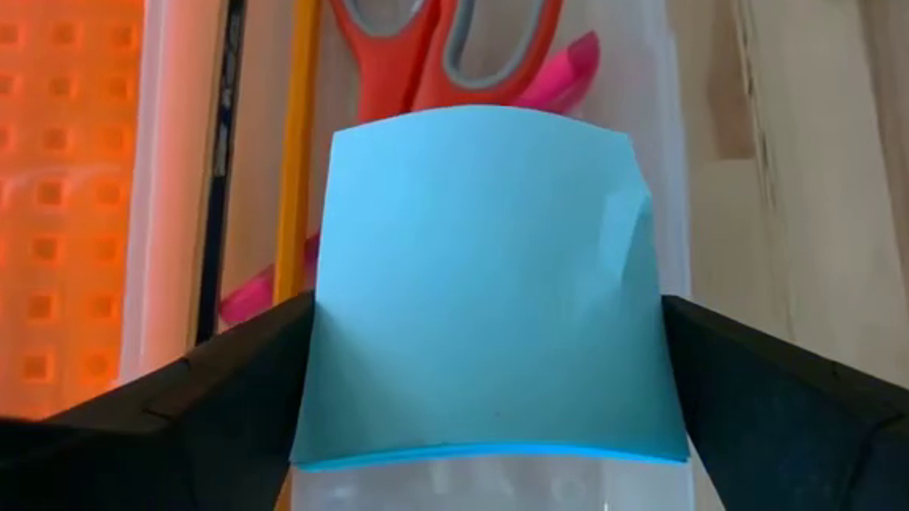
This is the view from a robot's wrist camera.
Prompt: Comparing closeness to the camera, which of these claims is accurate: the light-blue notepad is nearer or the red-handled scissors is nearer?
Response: The light-blue notepad is nearer

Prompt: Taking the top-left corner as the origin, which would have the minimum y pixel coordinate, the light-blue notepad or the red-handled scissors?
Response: The red-handled scissors

